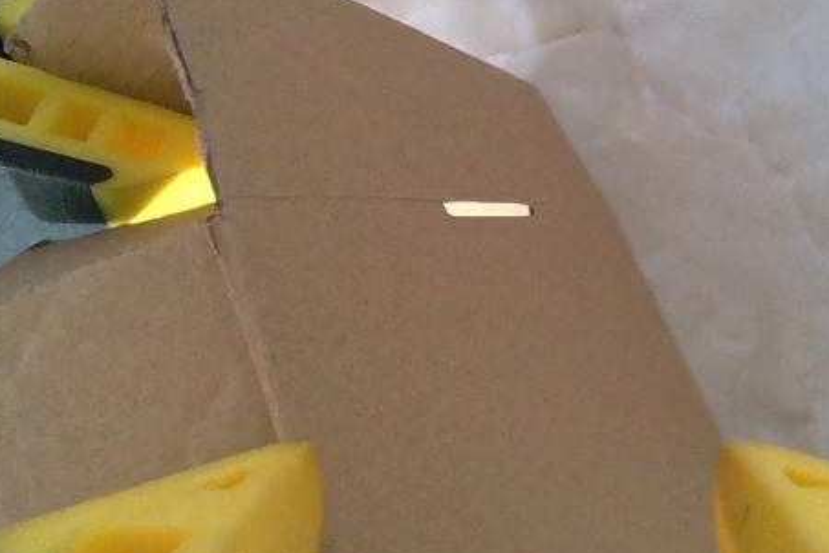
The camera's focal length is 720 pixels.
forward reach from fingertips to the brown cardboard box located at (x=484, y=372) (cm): 3.5
